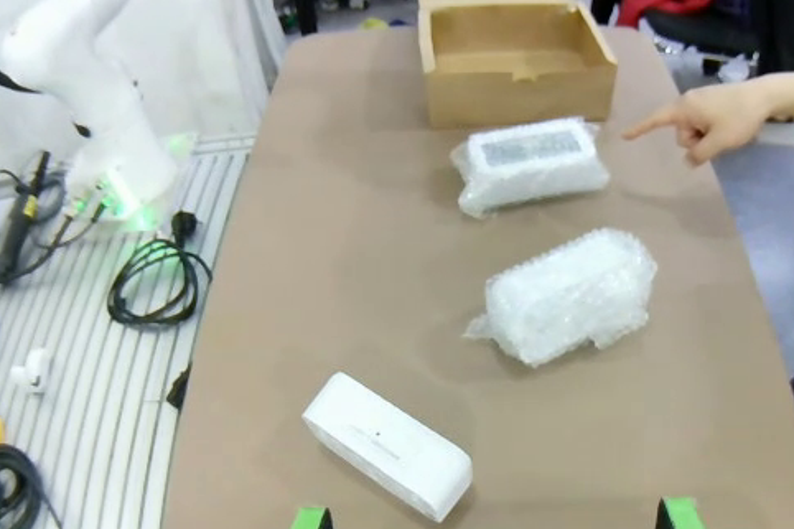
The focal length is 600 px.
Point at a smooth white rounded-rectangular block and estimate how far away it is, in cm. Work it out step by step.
Location: (399, 452)
Edge pixels: (318, 395), (461, 495)
Apparent size = √((461 - 318)² + (495 - 395)²) = 174 px
Physical size ≈ 13.6 cm
Distance from the camera = focal length × physical size / apparent size = 600 × 13.6 / 174 = 46.9 cm
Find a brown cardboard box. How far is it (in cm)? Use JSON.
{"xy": [509, 55], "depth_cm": 84.2}
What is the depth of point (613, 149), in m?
0.731
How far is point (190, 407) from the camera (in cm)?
52.9
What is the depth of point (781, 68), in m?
2.073
